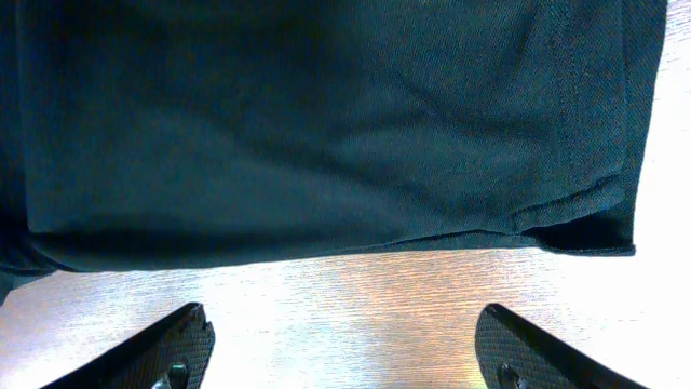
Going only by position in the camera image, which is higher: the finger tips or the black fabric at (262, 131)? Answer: the black fabric at (262, 131)
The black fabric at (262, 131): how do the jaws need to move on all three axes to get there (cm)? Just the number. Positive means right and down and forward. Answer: (-3.9, -2.8, 9.5)
